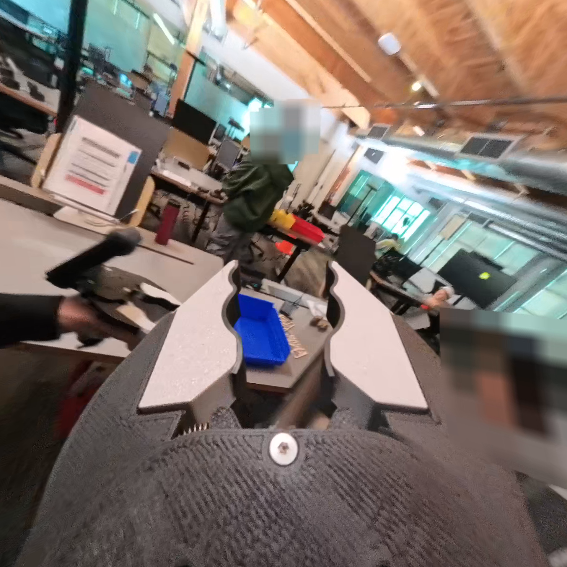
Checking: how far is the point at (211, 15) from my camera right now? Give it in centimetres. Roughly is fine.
474

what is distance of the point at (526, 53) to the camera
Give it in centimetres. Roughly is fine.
216

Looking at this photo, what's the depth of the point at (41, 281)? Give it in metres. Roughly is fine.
0.68

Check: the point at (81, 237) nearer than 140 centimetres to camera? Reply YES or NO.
YES

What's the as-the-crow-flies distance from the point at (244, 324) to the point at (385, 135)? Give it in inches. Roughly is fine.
220

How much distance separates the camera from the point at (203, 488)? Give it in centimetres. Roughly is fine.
4

